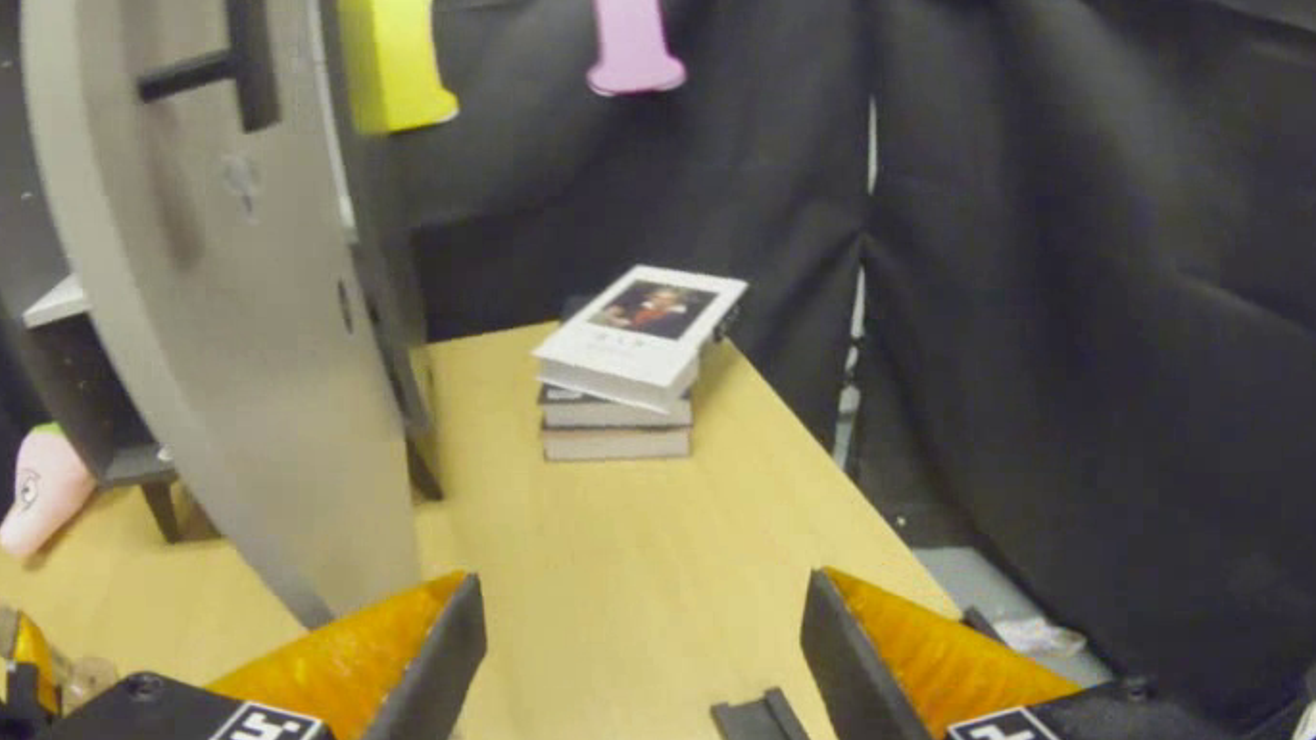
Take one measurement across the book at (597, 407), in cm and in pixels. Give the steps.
Physical span ~ 15.5 cm
Opposite edges: (540, 407), (692, 407)
Span in pixels = 692 - 540 = 152 px
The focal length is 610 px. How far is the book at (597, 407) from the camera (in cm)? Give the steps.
Distance from the camera = focal length * physical span / span in pixels = 610 * 15.5 / 152 = 62.2 cm
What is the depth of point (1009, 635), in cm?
103.2
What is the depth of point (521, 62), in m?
0.794
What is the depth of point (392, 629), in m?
0.114
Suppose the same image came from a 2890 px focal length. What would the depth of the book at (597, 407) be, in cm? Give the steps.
Distance from the camera = focal length * physical span / span in pixels = 2890 * 15.5 / 152 = 294.7 cm
